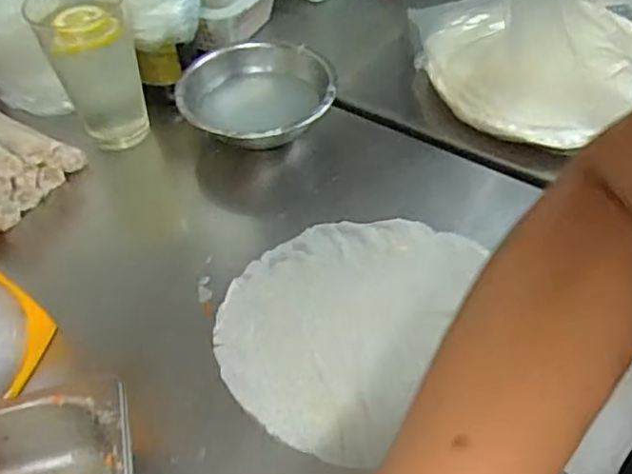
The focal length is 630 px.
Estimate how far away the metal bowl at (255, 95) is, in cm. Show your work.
Edge pixels: (174, 95), (336, 95)
Real size: about 16.2 cm
Apparent size = 336 - 174 = 162 px
Depth = focal length * real size / apparent size = 630 * 16.2 / 162 = 63.0 cm
